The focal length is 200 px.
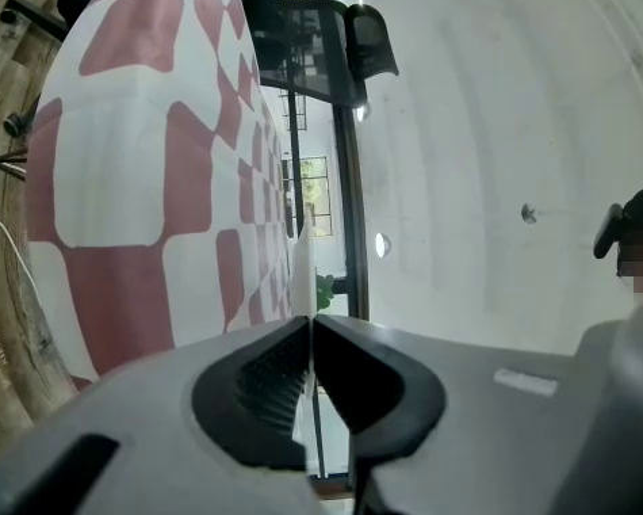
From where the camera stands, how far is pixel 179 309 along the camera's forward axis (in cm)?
12.3

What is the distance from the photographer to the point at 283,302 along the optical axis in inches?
23.43

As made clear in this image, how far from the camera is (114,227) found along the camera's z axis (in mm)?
71

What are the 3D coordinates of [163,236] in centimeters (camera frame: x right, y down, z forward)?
(-9.8, -1.0, 10.5)

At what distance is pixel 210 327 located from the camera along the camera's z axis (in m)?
0.17

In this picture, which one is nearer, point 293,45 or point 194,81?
point 194,81

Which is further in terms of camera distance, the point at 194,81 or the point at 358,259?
the point at 358,259

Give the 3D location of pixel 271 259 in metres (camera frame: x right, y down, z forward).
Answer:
(-0.113, 0.006, 0.455)

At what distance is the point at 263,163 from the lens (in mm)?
372

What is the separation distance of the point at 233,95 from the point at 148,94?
0.17 meters

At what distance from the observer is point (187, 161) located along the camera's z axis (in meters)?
0.12

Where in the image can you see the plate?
[301, 264]

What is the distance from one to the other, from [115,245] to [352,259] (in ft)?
2.52

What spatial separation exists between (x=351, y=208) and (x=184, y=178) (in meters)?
0.70

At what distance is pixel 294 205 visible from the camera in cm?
79.7

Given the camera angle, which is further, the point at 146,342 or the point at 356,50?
the point at 356,50

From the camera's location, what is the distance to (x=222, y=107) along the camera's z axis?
0.552 ft

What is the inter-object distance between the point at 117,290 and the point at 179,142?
0.345 feet
